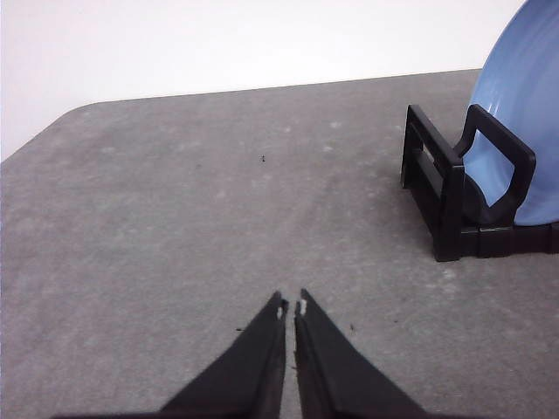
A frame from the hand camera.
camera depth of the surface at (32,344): 263 mm
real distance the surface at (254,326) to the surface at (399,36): 664 mm
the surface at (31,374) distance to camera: 244 mm
